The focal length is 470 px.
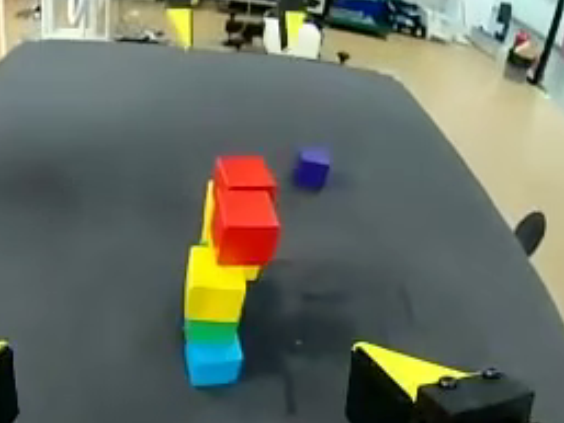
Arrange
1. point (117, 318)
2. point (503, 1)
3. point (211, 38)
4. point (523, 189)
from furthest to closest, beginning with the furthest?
point (503, 1)
point (211, 38)
point (523, 189)
point (117, 318)

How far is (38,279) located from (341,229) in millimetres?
275

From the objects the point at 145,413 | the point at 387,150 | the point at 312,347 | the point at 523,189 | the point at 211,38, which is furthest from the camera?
the point at 211,38

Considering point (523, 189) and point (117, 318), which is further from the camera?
point (523, 189)

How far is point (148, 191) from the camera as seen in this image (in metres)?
0.426

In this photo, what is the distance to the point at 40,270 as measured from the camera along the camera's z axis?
32.2cm

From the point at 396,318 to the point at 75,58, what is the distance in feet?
1.939

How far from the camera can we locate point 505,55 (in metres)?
4.177

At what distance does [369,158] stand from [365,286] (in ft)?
0.715

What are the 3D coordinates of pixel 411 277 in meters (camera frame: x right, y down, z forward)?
(0.119, 0.060, 0.411)

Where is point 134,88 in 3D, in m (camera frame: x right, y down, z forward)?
(-0.197, -0.168, 0.592)

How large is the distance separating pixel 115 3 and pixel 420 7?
295.3 centimetres

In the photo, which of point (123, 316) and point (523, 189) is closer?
point (123, 316)

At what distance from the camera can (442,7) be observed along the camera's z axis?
4.372 meters

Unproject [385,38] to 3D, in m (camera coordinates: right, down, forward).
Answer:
(0.971, -1.528, 3.910)

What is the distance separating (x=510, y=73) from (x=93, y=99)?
436.9 cm

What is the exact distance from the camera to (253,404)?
11.13 inches

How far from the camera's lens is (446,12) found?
14.446 feet

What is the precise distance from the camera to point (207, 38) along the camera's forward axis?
3018 millimetres

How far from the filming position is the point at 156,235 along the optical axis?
15.10 inches

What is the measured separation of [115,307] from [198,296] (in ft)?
0.344

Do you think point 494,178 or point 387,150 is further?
point 494,178

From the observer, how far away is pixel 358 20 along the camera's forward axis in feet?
12.514
